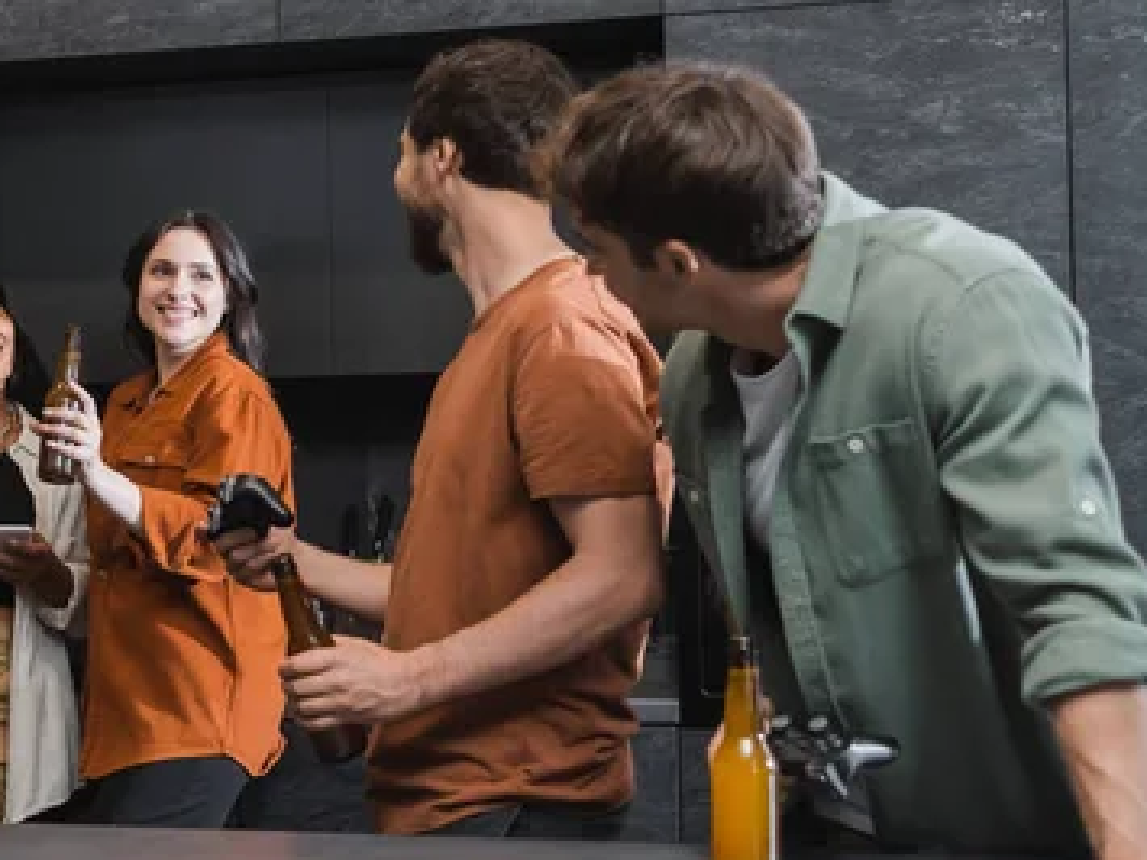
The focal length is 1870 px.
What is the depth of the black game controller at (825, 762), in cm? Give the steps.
Edges: (772, 721), (892, 763)
Real size: about 9.2 cm
Size in the image = sqrt((892 - 772)^2 + (763 - 721)^2) = 127 px
Distance from the camera = focal length * real size / size in the image = 1870 * 9.2 / 127 = 135.5 cm
